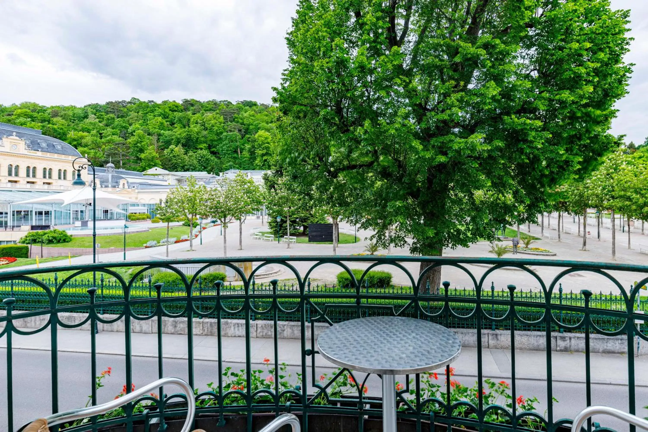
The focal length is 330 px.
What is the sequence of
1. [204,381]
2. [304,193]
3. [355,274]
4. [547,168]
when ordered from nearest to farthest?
1. [204,381]
2. [547,168]
3. [304,193]
4. [355,274]

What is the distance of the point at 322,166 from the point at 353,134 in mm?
1725

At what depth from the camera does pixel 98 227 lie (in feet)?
134

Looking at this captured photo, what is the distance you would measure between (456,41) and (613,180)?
22.0 m

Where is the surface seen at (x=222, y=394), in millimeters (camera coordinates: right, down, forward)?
(-744, 1314, 2451)

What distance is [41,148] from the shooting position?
197 ft

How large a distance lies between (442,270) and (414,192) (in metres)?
10.3

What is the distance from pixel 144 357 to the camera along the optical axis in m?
8.85

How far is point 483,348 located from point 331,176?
6.96 meters

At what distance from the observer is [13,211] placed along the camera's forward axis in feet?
117

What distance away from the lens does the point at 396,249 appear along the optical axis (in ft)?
92.0

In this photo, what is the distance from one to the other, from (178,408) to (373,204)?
930 centimetres

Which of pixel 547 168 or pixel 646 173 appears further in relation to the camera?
pixel 646 173

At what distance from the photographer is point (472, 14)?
1042 centimetres

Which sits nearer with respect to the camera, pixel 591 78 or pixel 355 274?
pixel 591 78

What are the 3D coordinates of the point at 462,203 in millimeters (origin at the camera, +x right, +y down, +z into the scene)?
(4416, -408, 10594)

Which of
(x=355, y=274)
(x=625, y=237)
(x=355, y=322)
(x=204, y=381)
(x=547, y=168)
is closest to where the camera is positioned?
(x=355, y=322)

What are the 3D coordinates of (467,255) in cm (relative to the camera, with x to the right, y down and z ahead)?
(1117, 304, 2588)

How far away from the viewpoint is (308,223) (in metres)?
36.6

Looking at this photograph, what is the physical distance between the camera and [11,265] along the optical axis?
21.8 meters

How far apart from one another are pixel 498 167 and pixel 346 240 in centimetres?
2601

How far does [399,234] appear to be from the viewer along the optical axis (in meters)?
11.4

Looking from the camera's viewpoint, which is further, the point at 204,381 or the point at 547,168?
the point at 547,168
